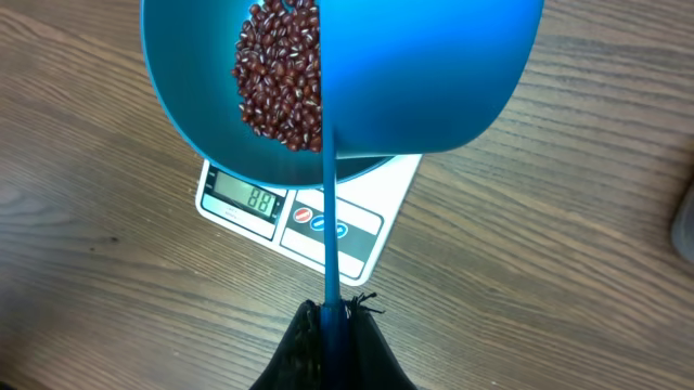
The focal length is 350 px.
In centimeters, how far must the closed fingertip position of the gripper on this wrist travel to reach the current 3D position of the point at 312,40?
17.5

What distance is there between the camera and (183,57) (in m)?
0.205

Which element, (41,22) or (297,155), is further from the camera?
(41,22)

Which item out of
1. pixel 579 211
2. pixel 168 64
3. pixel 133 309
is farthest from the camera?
pixel 133 309

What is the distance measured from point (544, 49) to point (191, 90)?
0.761 feet

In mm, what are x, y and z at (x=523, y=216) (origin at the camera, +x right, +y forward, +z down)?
(128, 251, 16)

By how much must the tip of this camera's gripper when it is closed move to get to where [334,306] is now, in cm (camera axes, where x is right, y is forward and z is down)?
(-0.2, -1.4, -0.9)

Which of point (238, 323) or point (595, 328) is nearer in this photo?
point (595, 328)

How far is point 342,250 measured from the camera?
0.861 ft

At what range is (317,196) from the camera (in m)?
0.258

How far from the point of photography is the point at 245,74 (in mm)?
230

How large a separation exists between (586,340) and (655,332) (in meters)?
0.043

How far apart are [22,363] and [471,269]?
454mm

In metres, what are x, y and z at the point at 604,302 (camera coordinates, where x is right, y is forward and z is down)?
(0.184, 0.246, 0.077)

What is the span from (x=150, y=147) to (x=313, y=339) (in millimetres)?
292

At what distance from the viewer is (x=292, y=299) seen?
0.961 feet

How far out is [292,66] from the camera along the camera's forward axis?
21.7 centimetres

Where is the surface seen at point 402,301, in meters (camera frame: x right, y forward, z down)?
(0.046, 0.274, 0.085)

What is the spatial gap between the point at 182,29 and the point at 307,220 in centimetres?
14.7

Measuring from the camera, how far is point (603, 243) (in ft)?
0.794

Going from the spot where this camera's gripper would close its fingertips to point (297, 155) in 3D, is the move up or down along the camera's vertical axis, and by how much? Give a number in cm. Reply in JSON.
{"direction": "up", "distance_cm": 5.9}

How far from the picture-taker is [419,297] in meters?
0.271

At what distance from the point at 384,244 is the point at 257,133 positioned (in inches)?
4.62

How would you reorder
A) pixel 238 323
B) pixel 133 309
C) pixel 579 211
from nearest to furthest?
1. pixel 579 211
2. pixel 238 323
3. pixel 133 309

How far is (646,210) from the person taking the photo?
0.235m

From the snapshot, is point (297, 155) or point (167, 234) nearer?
point (297, 155)

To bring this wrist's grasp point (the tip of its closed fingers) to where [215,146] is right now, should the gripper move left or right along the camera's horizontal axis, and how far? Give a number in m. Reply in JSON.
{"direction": "left", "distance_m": 0.071}
